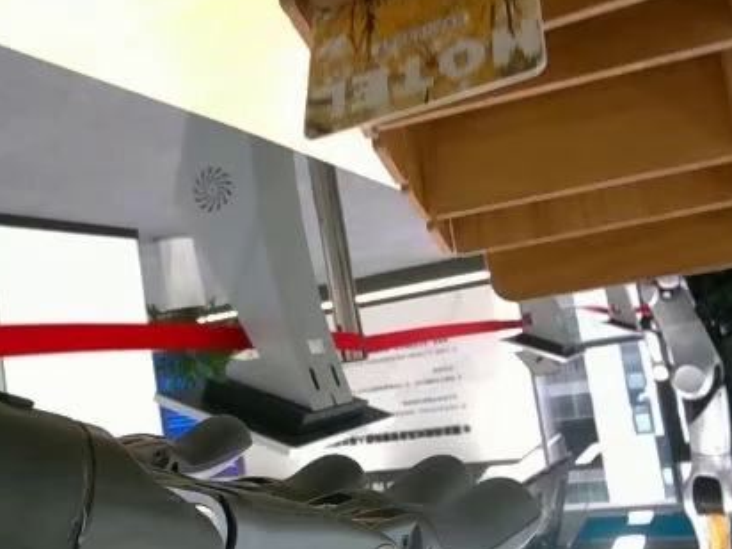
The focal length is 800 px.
Q: Find the depth of point column 457, row 132.
A: Its depth is about 10.9 inches.
Q: Locate the room key card with one point.
A: column 423, row 36
Q: Find the real distance, not the image one, between point column 556, row 118 and point column 720, row 125.
A: roughly 2.0 inches
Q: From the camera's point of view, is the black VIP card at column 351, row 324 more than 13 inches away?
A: I'd need a view that shows the black VIP card, and this one doesn't.
